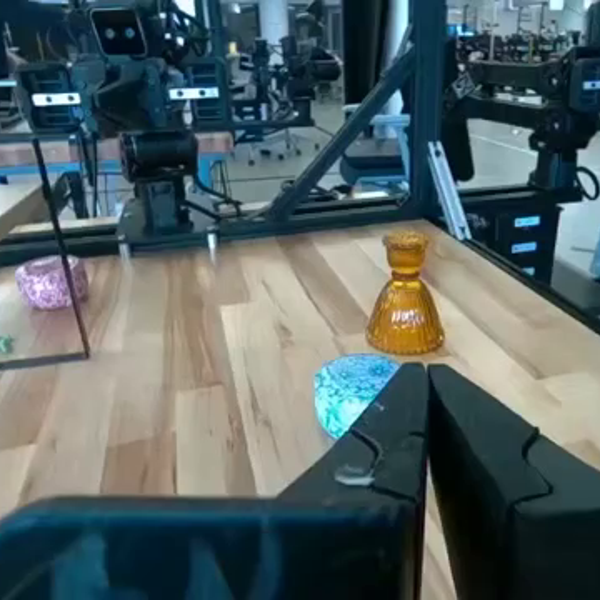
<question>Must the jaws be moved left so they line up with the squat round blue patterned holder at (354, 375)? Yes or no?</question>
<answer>yes</answer>
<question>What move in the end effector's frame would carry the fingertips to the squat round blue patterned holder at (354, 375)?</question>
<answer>left: 0.027 m; down: 0.111 m; forward: 0.224 m</answer>
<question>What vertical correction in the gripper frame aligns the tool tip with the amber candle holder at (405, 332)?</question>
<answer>down: 0.126 m</answer>
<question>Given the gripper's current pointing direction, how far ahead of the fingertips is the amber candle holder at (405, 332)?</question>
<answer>about 0.333 m</answer>
